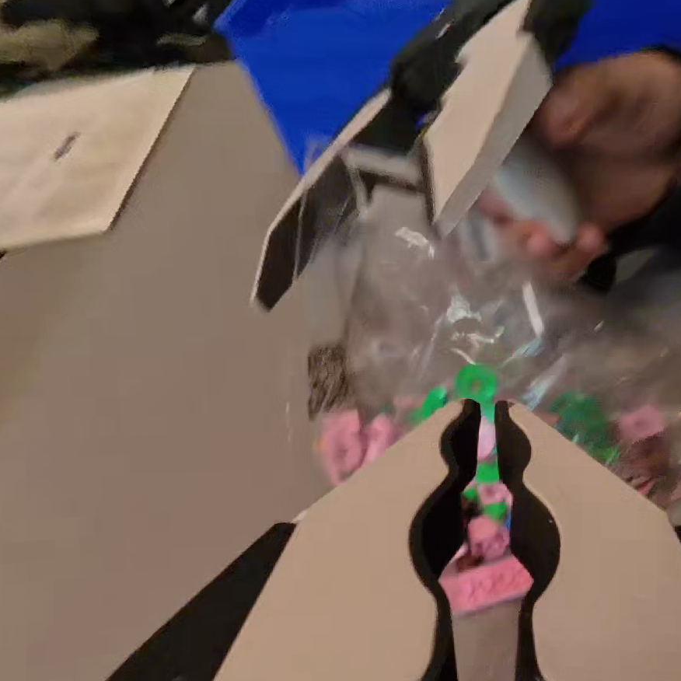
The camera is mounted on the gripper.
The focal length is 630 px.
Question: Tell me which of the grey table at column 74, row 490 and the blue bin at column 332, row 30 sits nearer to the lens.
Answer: The grey table.

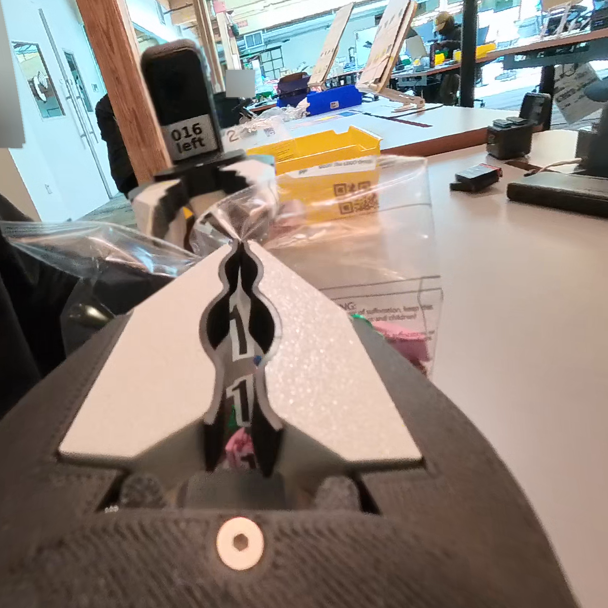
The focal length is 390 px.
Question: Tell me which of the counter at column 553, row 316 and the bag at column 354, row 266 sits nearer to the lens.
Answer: The bag.

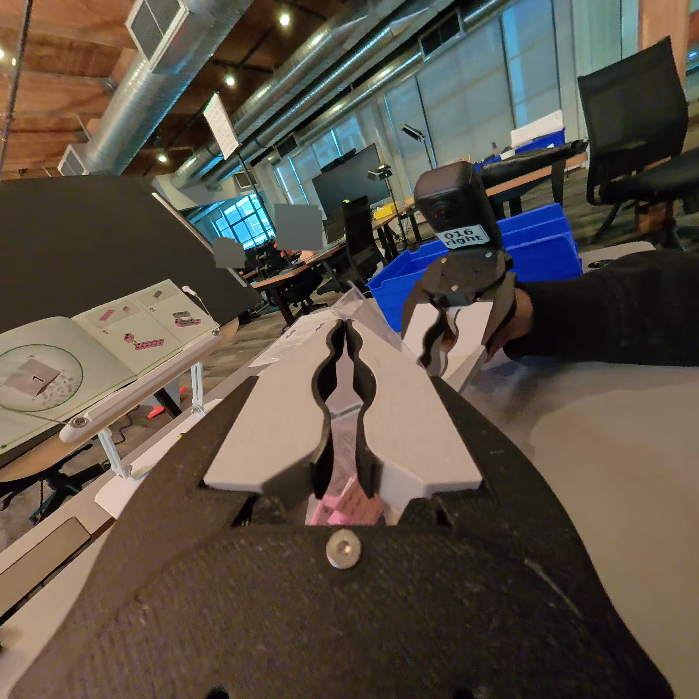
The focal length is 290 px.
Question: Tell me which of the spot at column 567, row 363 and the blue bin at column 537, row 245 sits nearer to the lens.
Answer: The spot at column 567, row 363.

